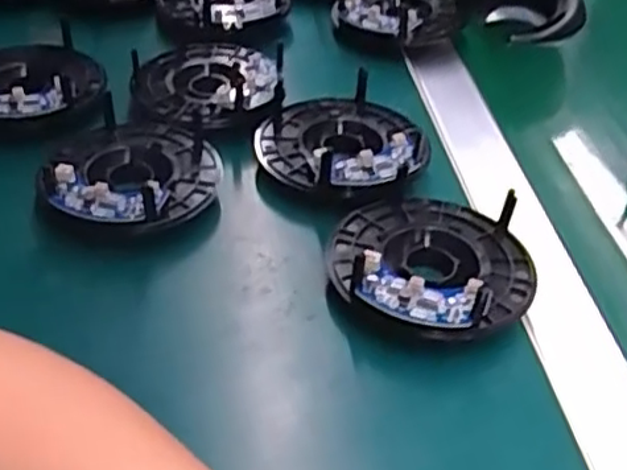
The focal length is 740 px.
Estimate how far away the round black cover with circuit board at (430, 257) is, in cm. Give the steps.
Endpoints: (327, 266), (535, 266)
Real span ≈ 10.5 cm
Span in the image = 535 − 327 = 208 px
Depth = focal length × real span / span in the image = 740 × 10.5 / 208 = 37.4 cm
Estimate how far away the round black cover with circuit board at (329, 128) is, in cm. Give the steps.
Endpoints: (271, 179), (403, 114)
Real span ≈ 8.8 cm
Span in the image = √((403 − 271)² + (179 − 114)²) = 147 px
Depth = focal length × real span / span in the image = 740 × 8.8 / 147 = 44.3 cm
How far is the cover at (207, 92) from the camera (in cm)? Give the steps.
Endpoints: (130, 90), (284, 90)
Real span ≈ 10.4 cm
Span in the image = 284 − 130 = 154 px
Depth = focal length × real span / span in the image = 740 × 10.4 / 154 = 50.0 cm
